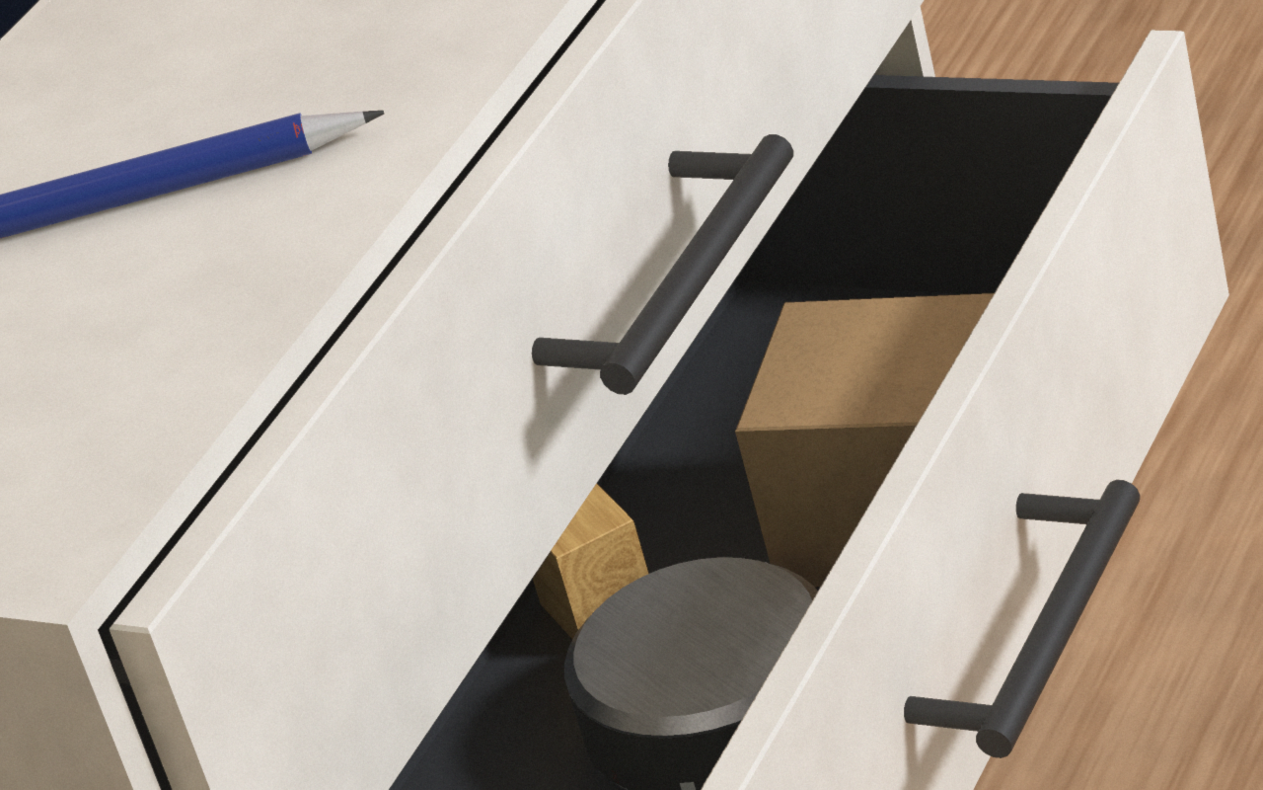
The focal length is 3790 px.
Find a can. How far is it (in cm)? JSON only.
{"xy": [679, 667], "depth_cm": 116.8}
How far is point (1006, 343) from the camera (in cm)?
114.5
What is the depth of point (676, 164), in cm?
113.4
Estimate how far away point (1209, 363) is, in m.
1.523
